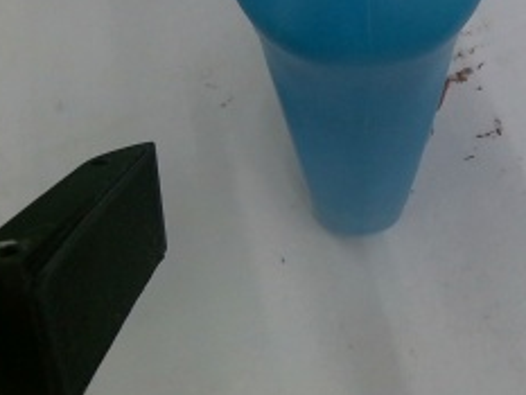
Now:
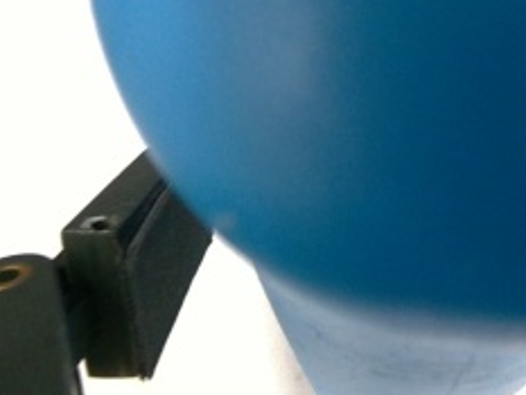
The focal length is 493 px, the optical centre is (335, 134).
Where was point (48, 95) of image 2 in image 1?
[75, 12]
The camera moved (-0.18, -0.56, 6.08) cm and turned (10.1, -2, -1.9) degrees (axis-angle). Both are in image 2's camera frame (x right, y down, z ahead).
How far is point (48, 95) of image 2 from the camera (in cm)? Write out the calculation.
In image 1: (75, 12)
Lens distortion: small
Corrected for the turn = (75, 12) rotated by (-10.1, 2, 1.9) degrees = (106, 95)
Disparity in x = 106 − 48 = 58 px
Pixels from centre = 106 − 335 = -229 px
Depth = (focal length × move right − pixels from centre × move ahead) / disparity = (493 × (-0.18) − (-229) × 6.08) / 58 = (-88.74 − (-1392.32)) / 58 = 1303.58 / 58 = 22.5 cm
